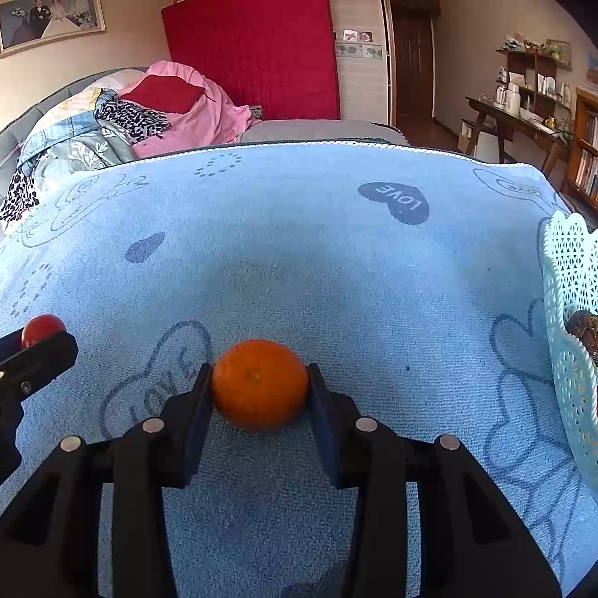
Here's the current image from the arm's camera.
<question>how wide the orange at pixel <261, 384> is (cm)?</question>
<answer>3.7 cm</answer>
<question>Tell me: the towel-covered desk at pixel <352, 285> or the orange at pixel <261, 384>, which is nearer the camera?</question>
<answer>The orange</answer>
